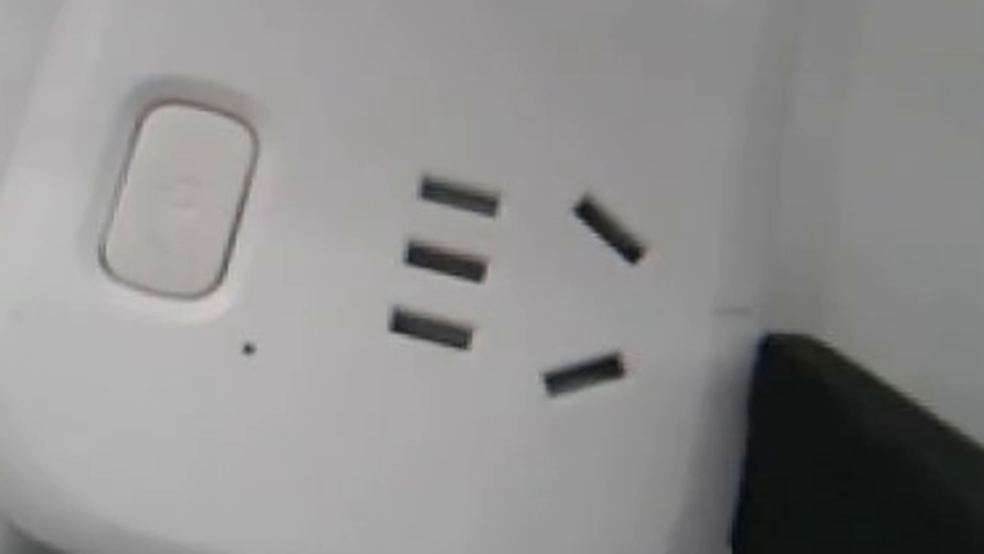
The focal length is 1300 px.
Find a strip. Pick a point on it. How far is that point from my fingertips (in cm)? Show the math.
Where the fingertips would meet: at (358, 490), depth ≈ 12.0 cm
Strip: at (372, 96), depth ≈ 11.4 cm
Forward = object depth - fingertip depth = 11.4 - 12.0 = -0.6 cm
Right of the fingertips ≈ 0.1 cm
Down from the fingertips ≈ -3.6 cm
Total distance = √(forward² + right² + down²) = √((-0.6)² + 0.1² + (-3.6)²) = 3.7 cm
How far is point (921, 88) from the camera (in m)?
0.157
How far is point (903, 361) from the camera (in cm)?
14.7
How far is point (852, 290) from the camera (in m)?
0.149
